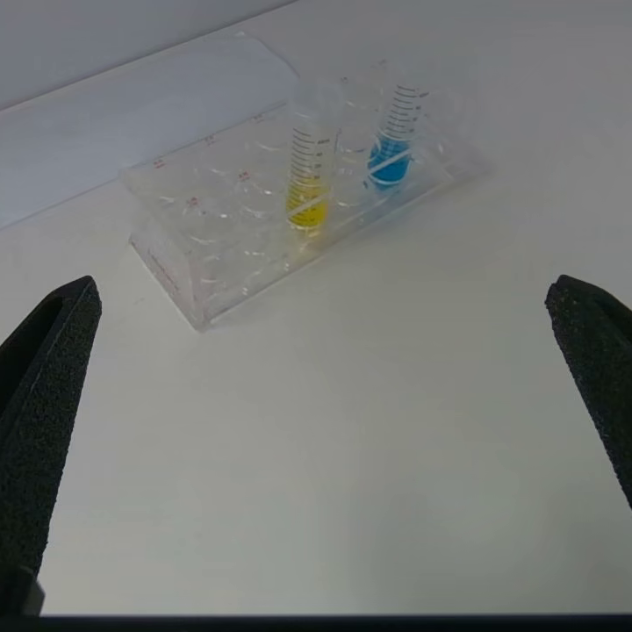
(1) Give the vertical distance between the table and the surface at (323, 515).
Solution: ~0 millimetres.
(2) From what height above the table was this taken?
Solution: ~326 millimetres.
